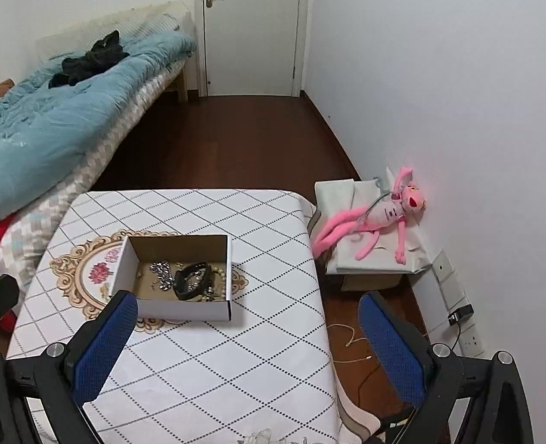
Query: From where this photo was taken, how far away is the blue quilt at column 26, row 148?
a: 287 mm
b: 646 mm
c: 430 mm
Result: c
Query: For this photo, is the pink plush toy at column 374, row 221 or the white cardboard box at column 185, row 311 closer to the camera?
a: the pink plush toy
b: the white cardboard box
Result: b
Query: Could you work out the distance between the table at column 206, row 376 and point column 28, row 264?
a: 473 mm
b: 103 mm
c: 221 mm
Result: a
